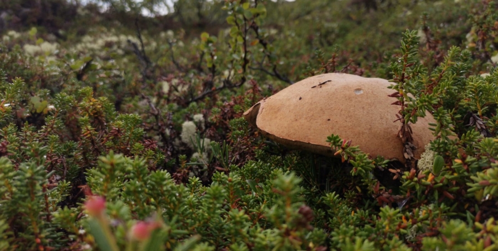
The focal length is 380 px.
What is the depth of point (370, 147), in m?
0.236
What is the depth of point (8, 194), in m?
0.201
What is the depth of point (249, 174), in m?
0.255
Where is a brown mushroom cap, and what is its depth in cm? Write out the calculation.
Location: (337, 116)
Edge pixels: (245, 111), (434, 121)
Apparent size = sqrt((434 - 245)**2 + (121 - 111)**2) = 189 px
Real size ~ 12.5 cm
Depth = focal length * real size / apparent size = 380 * 12.5 / 189 = 25.1 cm
